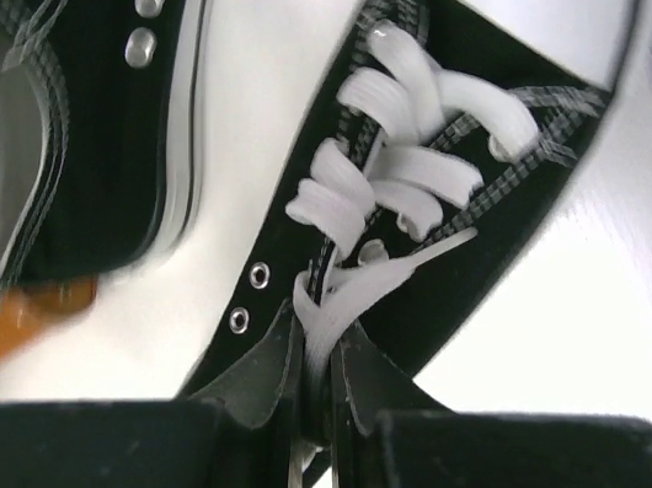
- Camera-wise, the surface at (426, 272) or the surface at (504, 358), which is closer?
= surface at (426, 272)
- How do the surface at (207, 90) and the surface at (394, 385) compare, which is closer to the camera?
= surface at (394, 385)
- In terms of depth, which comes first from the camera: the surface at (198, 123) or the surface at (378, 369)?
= surface at (378, 369)
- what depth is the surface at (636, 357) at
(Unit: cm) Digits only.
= 16.7
